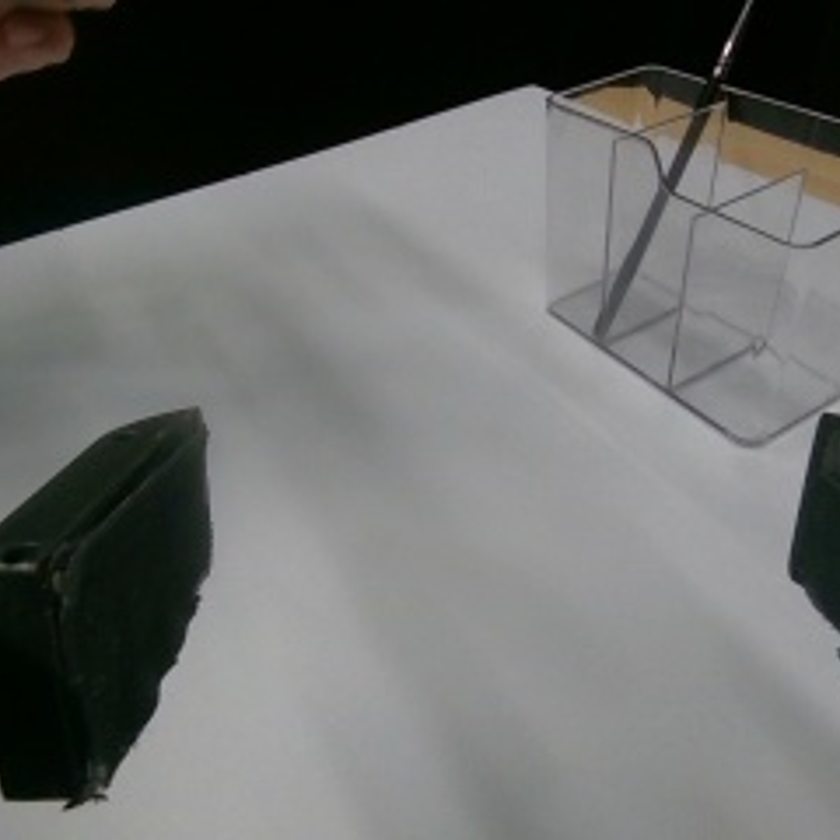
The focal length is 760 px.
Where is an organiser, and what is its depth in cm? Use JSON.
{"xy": [729, 246], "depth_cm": 25.2}
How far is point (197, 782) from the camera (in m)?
0.212
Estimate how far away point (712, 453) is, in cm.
28.9
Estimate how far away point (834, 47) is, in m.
1.225
